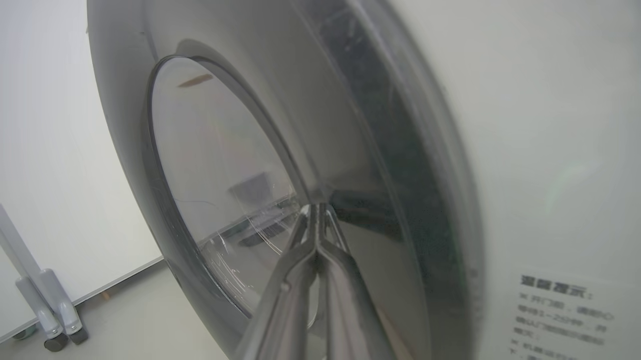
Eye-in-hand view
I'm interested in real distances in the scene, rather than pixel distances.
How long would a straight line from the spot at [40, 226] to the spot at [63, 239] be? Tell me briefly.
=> approx 8.3 cm
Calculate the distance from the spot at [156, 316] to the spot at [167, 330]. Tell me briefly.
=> Close to 9.9 cm.
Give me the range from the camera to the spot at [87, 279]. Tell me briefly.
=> Around 90.1 cm.
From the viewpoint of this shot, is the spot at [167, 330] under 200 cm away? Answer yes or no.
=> yes
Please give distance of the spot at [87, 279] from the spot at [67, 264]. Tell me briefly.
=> Looks like 9.0 cm.
